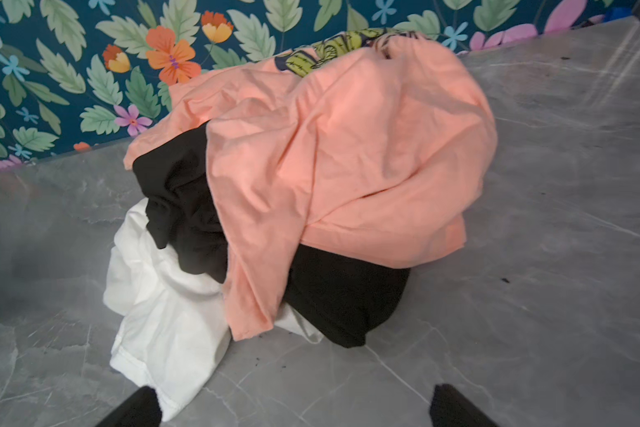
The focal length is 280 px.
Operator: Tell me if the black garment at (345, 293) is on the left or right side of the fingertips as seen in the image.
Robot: Right
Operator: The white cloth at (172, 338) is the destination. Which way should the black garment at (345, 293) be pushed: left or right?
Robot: Left
